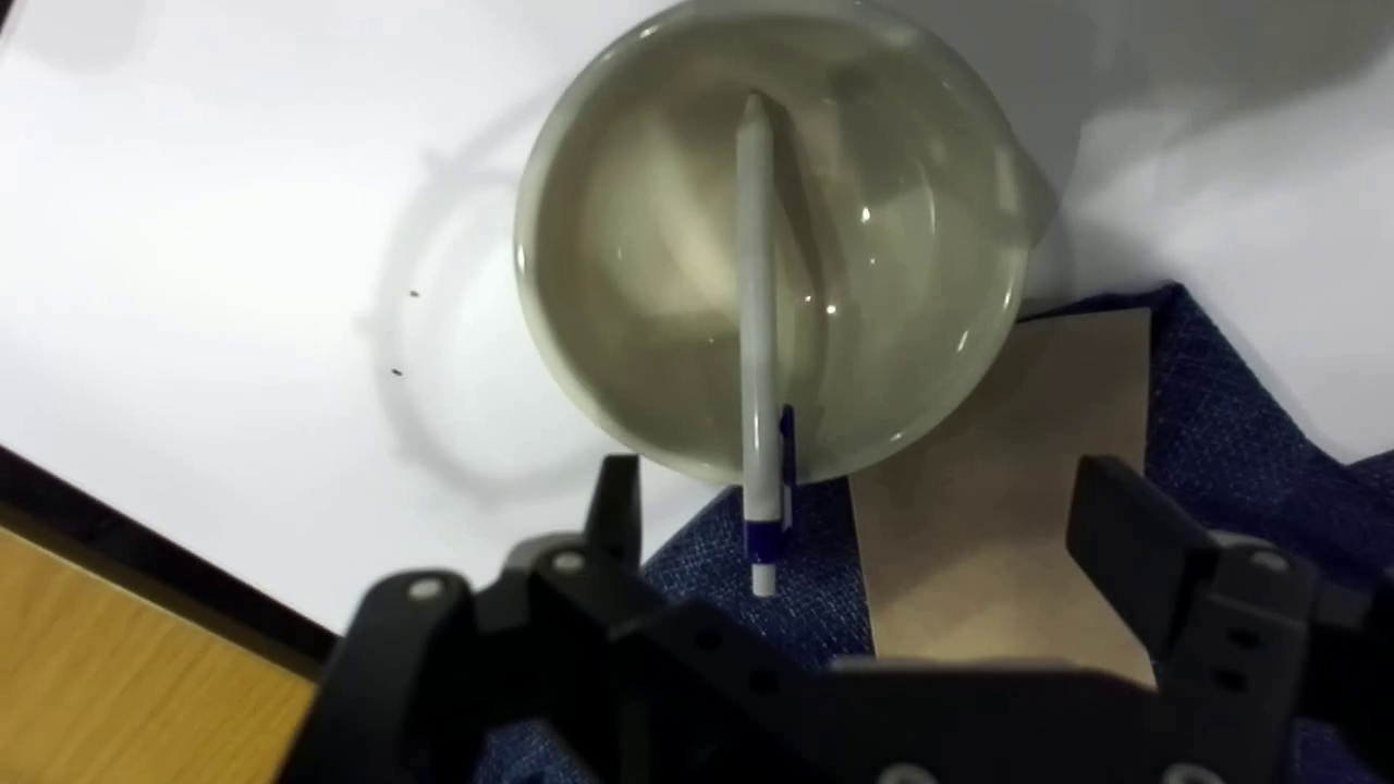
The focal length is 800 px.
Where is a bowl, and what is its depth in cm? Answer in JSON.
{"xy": [902, 210], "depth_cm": 22.2}
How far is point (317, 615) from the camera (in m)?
0.333
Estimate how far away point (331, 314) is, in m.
0.268
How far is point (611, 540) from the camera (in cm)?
12.6
